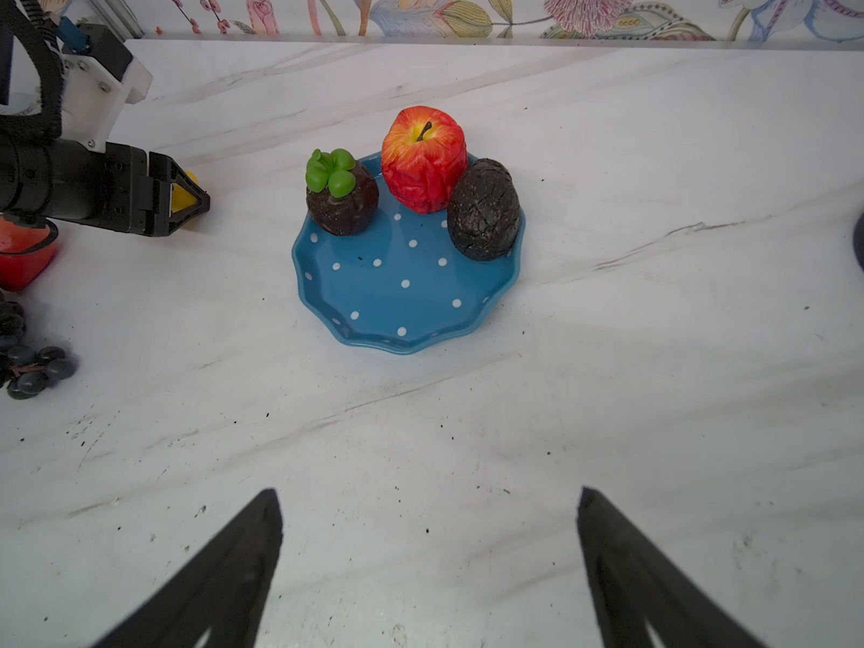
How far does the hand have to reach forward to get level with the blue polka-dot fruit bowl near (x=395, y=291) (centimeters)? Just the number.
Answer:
21.4
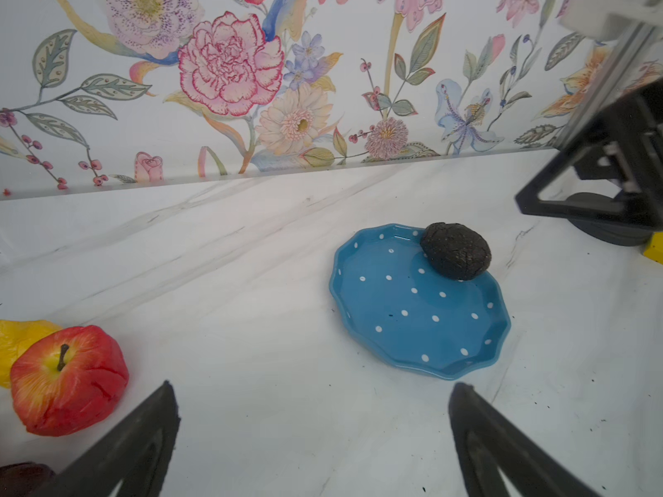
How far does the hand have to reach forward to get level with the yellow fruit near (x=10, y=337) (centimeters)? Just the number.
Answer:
10.8
